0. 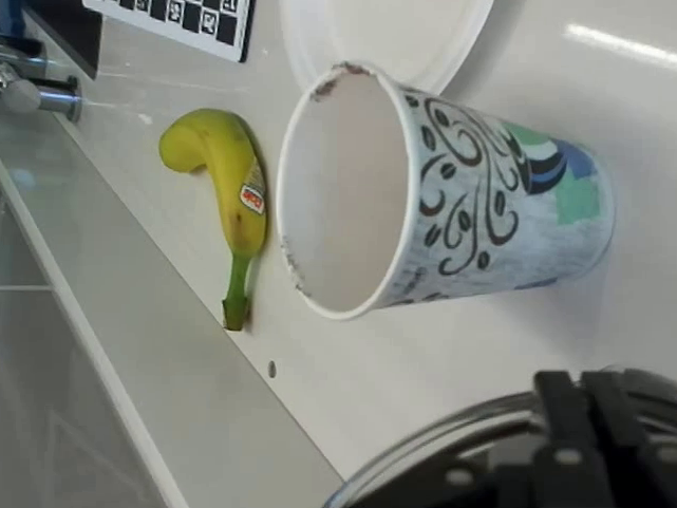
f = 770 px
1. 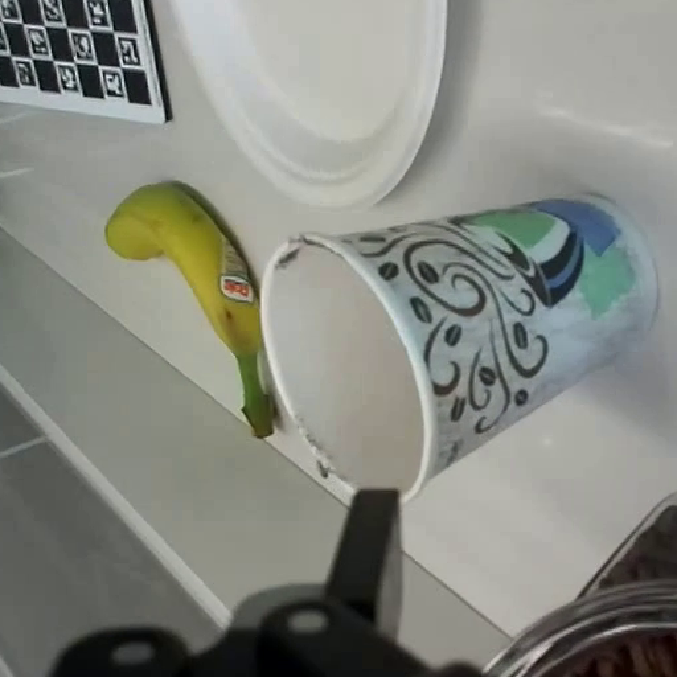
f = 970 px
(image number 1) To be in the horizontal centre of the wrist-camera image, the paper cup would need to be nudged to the left.
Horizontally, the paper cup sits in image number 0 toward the right.
